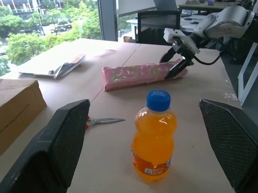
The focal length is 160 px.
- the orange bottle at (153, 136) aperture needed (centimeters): 5.0
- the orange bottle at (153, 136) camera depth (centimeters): 19.0
